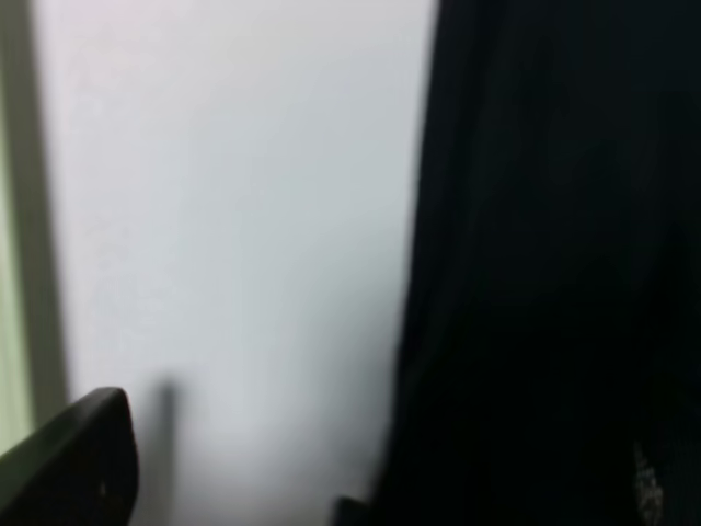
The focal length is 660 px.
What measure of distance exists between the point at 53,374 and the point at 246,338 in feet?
0.123

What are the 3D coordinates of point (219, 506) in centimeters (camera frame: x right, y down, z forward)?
(-2.7, 5.1, 14.0)

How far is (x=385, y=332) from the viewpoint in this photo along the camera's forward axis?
0.497 ft

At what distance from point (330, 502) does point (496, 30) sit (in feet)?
0.370

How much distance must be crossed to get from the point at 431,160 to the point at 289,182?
0.108 feet

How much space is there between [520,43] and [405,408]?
0.088 metres

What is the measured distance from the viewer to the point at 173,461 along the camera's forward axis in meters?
0.137

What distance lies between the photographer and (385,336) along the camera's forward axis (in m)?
0.151

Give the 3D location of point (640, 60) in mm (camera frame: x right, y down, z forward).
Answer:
(70, -48, 163)

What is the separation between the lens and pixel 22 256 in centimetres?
12.3

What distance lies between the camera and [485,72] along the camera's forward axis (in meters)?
0.154

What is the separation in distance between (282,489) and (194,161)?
0.072 meters

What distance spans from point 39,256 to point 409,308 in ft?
0.253

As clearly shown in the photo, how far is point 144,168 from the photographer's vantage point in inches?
5.37

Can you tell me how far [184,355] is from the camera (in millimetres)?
138

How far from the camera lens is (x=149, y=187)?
0.448ft

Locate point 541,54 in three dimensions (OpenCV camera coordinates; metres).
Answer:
(0.045, -0.048, 0.157)

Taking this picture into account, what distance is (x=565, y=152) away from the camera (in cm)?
15.8
